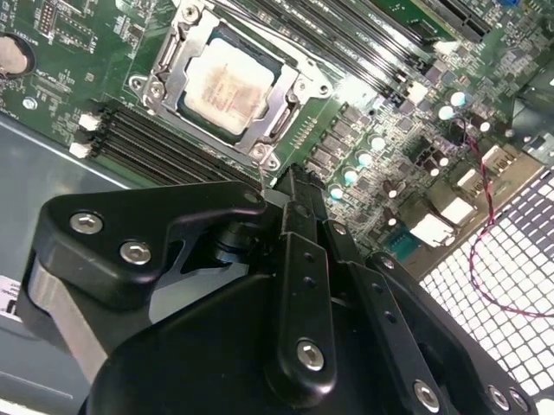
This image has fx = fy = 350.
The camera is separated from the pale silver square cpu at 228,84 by 7.5 in.
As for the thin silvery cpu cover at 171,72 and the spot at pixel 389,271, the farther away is the thin silvery cpu cover at 171,72.
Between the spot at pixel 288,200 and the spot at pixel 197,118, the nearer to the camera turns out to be the spot at pixel 288,200.
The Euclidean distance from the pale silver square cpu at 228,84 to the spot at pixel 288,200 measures 3.7 in.
